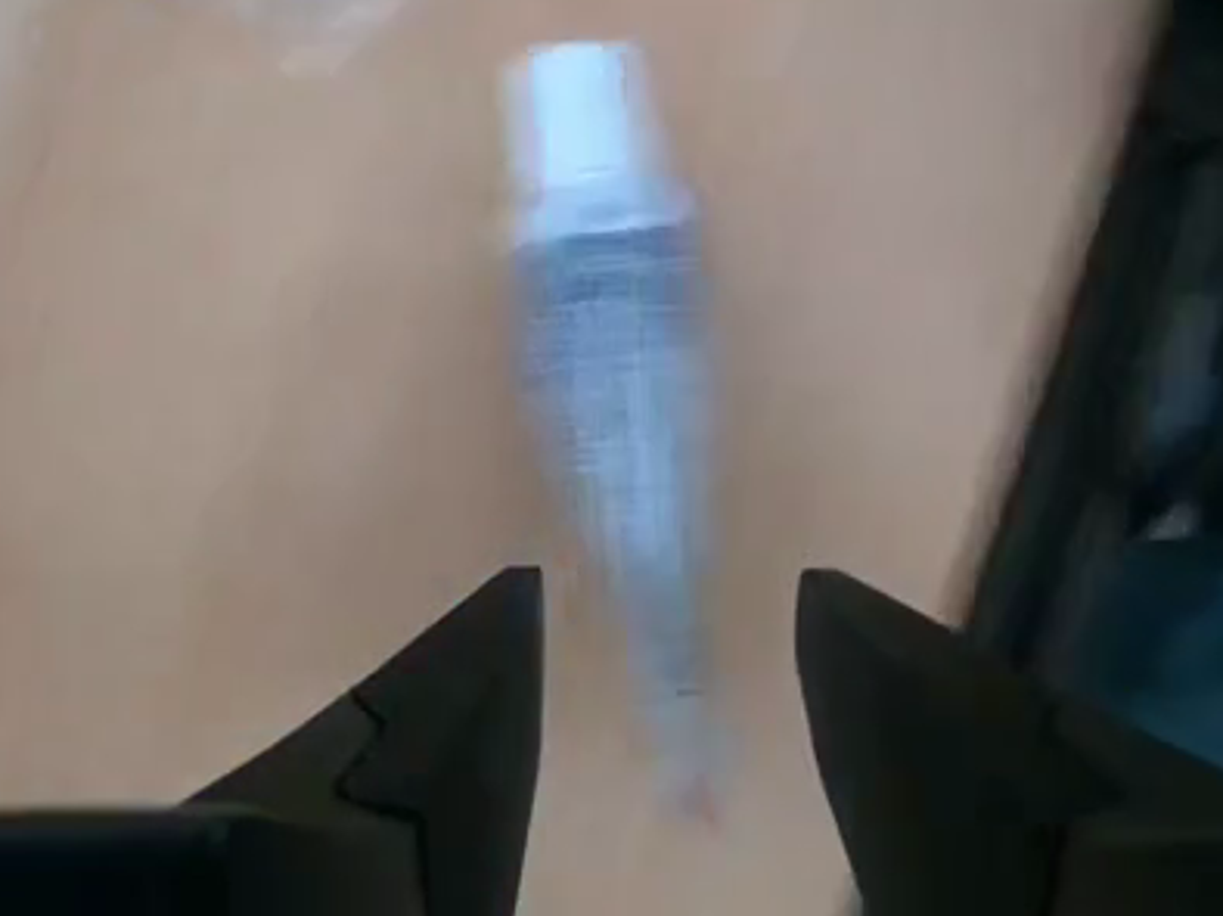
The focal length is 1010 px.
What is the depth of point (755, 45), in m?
0.142
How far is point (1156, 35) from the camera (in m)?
0.145
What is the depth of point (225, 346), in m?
0.140
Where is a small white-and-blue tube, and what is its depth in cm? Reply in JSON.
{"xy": [609, 411], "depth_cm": 13.3}
